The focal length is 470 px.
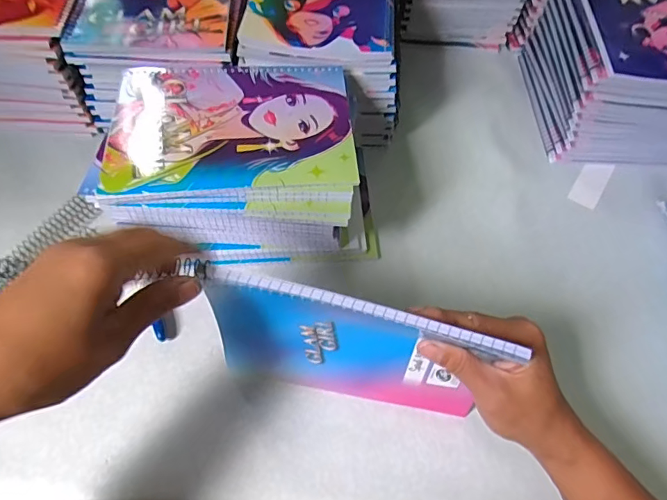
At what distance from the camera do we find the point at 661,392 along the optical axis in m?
0.391

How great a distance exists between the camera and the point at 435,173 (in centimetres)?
52.4

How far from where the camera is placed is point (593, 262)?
0.458 meters

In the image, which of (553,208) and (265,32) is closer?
(265,32)

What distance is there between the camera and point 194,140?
0.383 meters

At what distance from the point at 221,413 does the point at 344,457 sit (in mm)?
101

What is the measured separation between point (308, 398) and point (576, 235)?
0.317 metres

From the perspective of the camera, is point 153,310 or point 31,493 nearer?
point 153,310

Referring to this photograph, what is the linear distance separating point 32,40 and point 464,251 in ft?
1.494

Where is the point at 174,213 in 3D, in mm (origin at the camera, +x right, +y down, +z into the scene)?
(-138, -32, 412)

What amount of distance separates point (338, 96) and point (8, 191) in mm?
351

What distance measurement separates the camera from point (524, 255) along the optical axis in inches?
18.37

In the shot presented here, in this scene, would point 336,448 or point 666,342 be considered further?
point 666,342

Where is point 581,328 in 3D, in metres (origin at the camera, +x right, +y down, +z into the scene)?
(0.223, 0.071, 0.418)

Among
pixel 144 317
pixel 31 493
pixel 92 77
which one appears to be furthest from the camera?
pixel 92 77

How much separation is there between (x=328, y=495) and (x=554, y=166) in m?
0.416

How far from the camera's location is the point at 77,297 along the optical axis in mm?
216

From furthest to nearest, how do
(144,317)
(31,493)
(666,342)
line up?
(666,342) > (31,493) > (144,317)

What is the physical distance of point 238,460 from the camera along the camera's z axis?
1.164ft

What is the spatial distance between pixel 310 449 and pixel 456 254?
0.230 meters

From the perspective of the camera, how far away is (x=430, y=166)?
1.736 feet

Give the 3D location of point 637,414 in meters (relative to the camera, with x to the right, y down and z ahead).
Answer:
(0.250, 0.135, 0.380)

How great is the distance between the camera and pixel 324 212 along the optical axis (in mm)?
374
